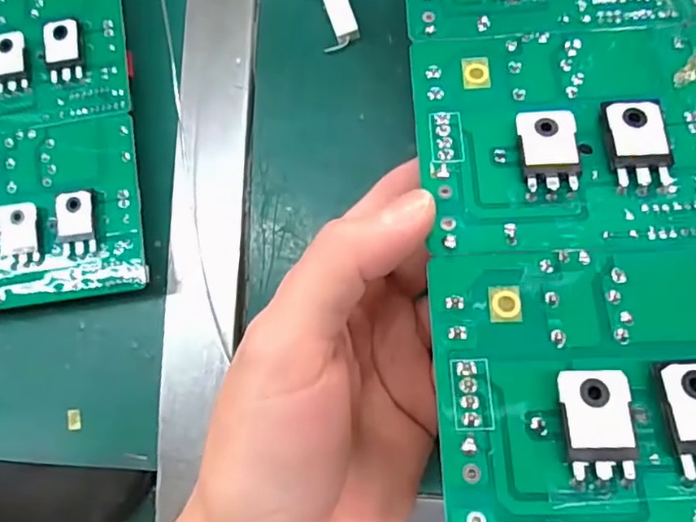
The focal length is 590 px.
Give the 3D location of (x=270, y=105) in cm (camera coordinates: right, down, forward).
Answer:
(-3.4, -6.8, 25.6)

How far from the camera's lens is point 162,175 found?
9.80 inches

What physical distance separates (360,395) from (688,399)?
0.089m

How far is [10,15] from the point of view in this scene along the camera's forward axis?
9.87 inches

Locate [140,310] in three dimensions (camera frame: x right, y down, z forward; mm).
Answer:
(-89, 21, 254)

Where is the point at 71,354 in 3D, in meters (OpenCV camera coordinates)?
(-0.119, 0.040, 0.257)

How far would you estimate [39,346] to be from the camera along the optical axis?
0.258m

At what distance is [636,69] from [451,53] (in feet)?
0.176

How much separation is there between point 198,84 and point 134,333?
110 millimetres

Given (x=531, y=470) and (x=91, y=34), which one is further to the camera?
(x=91, y=34)

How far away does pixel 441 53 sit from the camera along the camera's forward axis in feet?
0.592

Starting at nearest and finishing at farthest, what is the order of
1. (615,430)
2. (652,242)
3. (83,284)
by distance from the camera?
(615,430) → (652,242) → (83,284)

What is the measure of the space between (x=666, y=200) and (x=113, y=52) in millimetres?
213

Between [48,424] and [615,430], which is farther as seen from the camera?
[48,424]

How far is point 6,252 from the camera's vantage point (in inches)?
9.37

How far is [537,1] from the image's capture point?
0.186 meters

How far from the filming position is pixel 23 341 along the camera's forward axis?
0.850 feet

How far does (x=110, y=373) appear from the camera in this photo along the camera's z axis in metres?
0.256

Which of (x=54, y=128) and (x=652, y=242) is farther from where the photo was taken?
(x=54, y=128)

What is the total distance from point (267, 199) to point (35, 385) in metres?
0.128

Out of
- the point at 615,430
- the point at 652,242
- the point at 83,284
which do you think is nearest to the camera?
the point at 615,430

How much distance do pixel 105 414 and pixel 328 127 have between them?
0.155 m

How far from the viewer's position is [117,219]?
0.238 m
